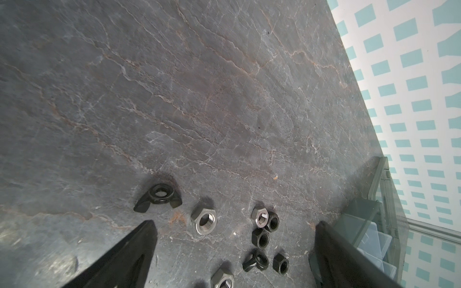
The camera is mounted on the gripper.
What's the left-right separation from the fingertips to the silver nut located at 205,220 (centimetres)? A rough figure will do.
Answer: left: 3 cm
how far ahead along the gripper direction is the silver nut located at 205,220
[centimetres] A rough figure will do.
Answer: 6 cm
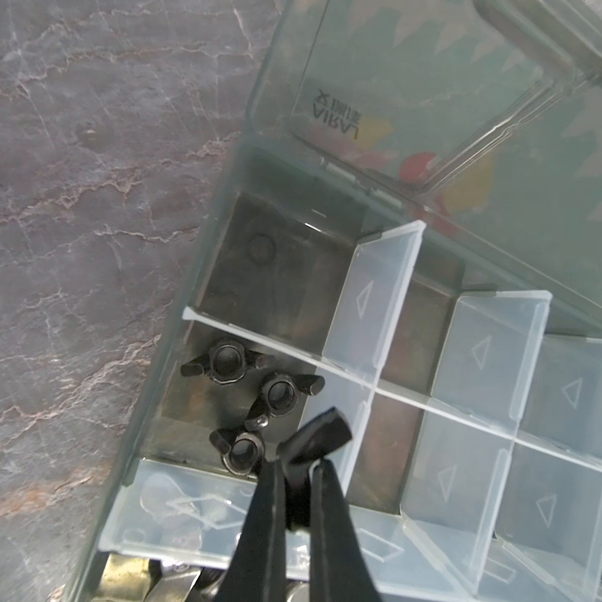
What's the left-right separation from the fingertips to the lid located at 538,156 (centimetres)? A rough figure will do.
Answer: right: 16 cm
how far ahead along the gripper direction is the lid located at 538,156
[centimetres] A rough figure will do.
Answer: 17 cm
